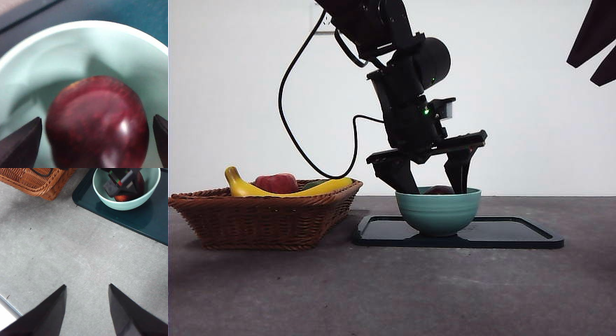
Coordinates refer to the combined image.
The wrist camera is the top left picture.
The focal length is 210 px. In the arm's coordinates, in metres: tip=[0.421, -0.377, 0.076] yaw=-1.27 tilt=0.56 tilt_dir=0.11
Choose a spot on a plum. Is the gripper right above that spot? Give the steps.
Plum: pixel (97, 128)
Going straight down, the gripper lands at: (100, 121)
Error right in the image ≈ -0.004 m
Error up in the image ≈ -0.002 m
Image right, in the arm's axes = (cos(yaw), sin(yaw)) = (cos(-1.27), sin(-1.27)) = (0.296, -0.955)
Image up, in the arm's axes = (-sin(yaw), cos(yaw)) = (0.955, 0.296)
Move = error right × image right + error up × image up = -0.004 × (0.296, -0.955) + (-0.002) × (0.955, 0.296) = (-0.003, 0.003) m
Goal = tip + move = (0.421, -0.377) + (-0.003, 0.003) = (0.418, -0.374) m
Length of the move = √((-0.003)² + 0.003²) = 0.004 m
Lined up (within 0.02 m)? 0.004 < 0.02, so yes
